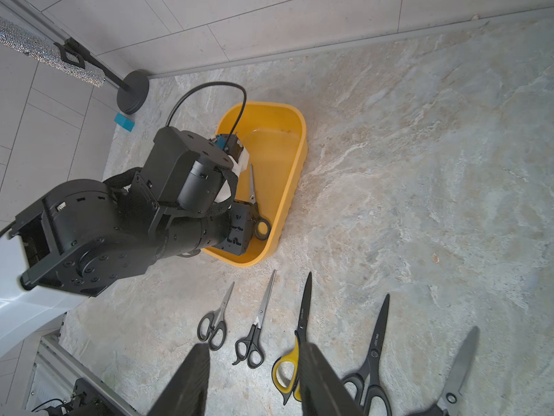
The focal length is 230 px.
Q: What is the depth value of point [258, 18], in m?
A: The depth is 0.452 meters.
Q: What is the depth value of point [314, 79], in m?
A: About 0.450 meters from the camera.
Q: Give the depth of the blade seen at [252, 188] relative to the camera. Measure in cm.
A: 44.2 centimeters or so.
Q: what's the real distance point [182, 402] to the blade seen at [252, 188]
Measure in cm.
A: Best guess: 39.3 centimeters.
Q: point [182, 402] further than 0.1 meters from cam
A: No.
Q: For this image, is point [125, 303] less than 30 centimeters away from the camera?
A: No.
